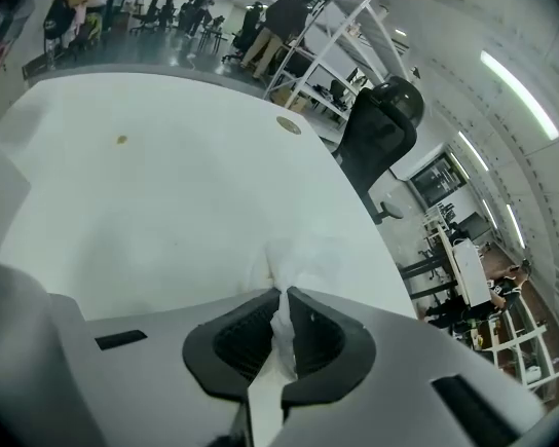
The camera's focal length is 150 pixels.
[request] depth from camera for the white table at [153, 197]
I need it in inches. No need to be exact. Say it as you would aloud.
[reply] four inches
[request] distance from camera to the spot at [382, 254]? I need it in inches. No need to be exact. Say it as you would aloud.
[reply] nine inches
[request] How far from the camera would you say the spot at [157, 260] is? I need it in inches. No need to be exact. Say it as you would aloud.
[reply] three inches
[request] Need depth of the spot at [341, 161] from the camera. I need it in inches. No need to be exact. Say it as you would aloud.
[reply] thirty-one inches
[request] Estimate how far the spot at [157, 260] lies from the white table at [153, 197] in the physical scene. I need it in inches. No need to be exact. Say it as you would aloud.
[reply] two inches
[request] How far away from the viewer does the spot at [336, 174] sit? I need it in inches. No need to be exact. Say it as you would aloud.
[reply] ten inches
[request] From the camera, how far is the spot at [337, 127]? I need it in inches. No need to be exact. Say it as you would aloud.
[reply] one hundred fourteen inches
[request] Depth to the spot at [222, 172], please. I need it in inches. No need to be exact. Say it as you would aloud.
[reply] six inches
